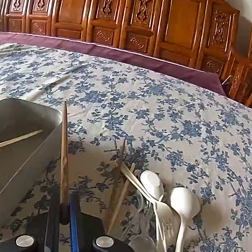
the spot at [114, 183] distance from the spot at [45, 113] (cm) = 16
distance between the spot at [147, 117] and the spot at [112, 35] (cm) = 102
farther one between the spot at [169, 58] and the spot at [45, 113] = spot at [169, 58]
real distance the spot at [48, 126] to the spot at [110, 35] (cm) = 112
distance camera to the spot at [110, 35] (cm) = 132
